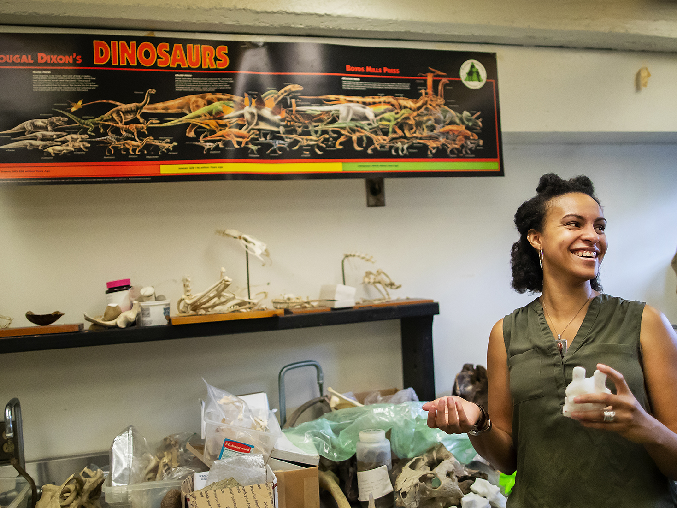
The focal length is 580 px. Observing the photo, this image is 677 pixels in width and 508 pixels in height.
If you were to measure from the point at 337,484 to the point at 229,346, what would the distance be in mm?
798

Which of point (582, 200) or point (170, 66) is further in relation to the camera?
point (170, 66)

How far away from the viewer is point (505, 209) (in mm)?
3051

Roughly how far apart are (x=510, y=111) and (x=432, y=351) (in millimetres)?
1184

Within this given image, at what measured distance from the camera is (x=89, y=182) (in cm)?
224

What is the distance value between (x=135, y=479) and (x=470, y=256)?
1.83 m

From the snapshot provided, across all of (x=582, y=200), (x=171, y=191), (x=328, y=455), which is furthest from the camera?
(x=171, y=191)

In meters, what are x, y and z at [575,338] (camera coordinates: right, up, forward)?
(0.59, -0.21, 1.46)

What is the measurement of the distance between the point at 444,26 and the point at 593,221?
1.38m

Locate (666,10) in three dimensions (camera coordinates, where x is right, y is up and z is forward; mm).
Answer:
(1597, 1185, 2790)

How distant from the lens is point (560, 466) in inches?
55.5

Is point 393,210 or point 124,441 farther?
point 393,210

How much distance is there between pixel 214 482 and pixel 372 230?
144 cm

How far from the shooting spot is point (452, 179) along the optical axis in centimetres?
298

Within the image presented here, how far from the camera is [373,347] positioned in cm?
280

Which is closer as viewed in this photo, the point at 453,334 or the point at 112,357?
the point at 112,357

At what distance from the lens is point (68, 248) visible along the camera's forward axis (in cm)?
247

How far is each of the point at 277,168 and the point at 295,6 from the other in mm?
664

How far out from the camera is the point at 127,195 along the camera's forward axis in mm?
2531

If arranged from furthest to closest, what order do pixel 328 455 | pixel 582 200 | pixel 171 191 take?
pixel 171 191, pixel 328 455, pixel 582 200

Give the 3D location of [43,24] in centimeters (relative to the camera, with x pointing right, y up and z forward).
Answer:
(-115, 89, 225)

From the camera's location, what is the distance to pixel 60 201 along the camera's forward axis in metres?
2.47

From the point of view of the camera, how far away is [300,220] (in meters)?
2.72
